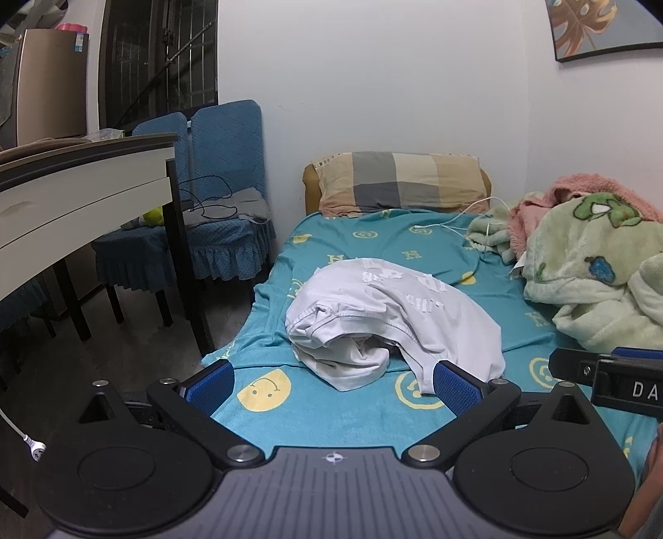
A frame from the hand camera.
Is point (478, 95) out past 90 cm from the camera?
yes

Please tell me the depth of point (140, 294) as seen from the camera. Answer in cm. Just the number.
143.1

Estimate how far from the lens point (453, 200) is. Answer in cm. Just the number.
109.5

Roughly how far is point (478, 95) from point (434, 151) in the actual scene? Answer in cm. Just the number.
38.0

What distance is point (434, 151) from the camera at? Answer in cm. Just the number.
125.5

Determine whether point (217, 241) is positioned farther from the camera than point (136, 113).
no

